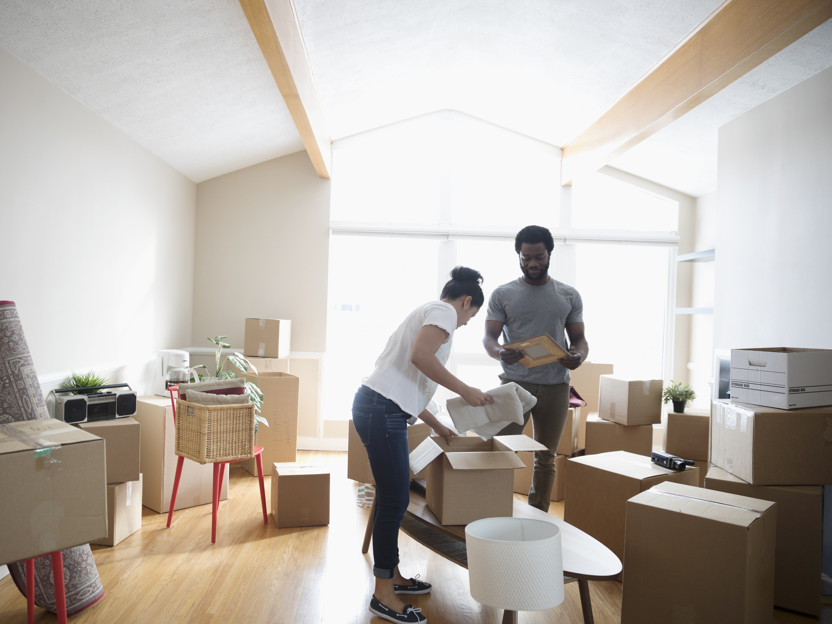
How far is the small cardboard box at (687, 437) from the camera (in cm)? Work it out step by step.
Edges: (687, 408), (687, 459)
True size ≈ 31.4 cm
Apparent size = 459 − 408 = 51 px
Focal length ≈ 550 px
Depth = focal length × true size ÷ apparent size = 550 × 31.4 ÷ 51 = 338.6 cm
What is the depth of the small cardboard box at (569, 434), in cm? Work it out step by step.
Edges: (579, 407), (565, 455)
True size ≈ 33.7 cm
Apparent size = √((579 − 565)² + (455 − 407)²) = 50 px
Depth = focal length × true size ÷ apparent size = 550 × 33.7 ÷ 50 = 370.7 cm
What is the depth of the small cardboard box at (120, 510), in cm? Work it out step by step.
Edges: (140, 474), (92, 544)
True size ≈ 44.2 cm
Apparent size = √((140 − 92)² + (544 − 474)²) = 85 px
Depth = focal length × true size ÷ apparent size = 550 × 44.2 ÷ 85 = 286.0 cm
